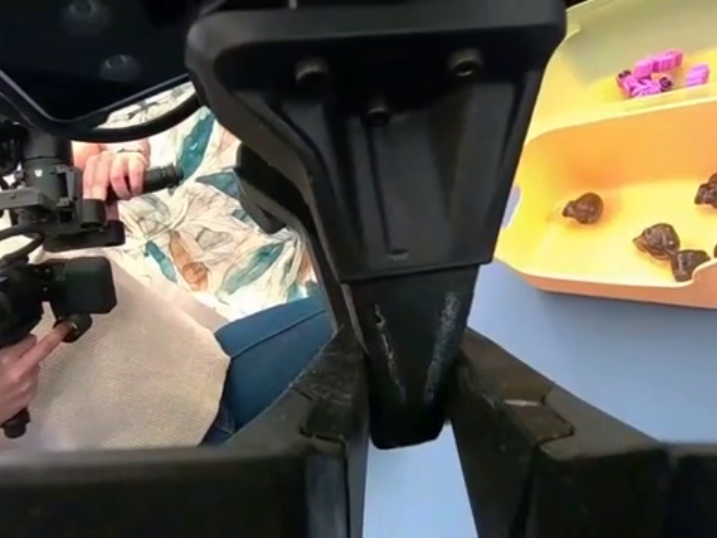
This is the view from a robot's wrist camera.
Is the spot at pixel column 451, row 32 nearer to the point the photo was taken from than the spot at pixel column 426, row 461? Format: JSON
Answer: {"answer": true}
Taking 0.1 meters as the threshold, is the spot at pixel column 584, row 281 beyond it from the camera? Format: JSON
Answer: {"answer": true}
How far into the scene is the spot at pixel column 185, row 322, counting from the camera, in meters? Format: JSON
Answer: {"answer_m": 0.790}
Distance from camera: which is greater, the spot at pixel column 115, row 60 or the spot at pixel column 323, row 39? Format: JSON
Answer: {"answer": "spot at pixel column 115, row 60"}
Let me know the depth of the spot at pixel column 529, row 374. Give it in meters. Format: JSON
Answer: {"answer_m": 0.077}
